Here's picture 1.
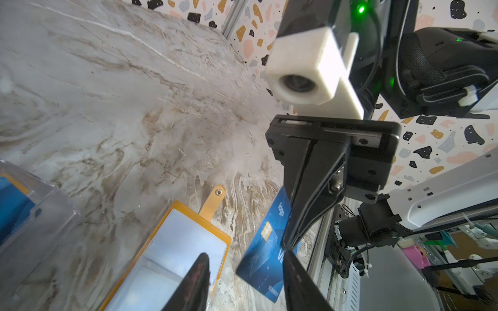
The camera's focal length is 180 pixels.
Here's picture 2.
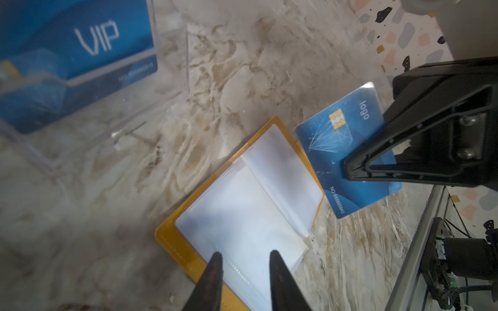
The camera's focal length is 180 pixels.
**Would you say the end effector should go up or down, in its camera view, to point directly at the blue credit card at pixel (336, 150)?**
Up.

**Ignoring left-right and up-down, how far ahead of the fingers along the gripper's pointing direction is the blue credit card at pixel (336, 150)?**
About 2.0 inches.

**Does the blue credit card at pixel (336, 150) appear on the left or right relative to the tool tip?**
Right.

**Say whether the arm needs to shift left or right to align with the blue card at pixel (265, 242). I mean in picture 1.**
Right.

